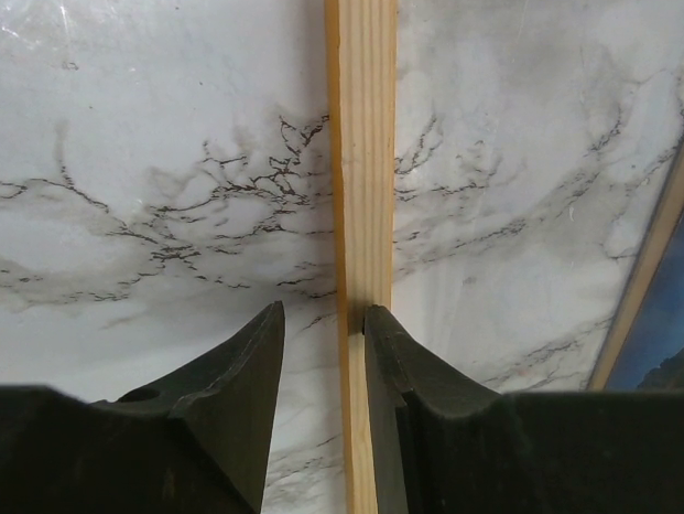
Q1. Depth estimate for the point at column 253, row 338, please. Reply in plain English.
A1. In camera coordinates, the point at column 253, row 338 has a depth of 4.3 inches.

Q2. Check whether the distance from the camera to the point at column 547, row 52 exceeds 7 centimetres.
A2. yes

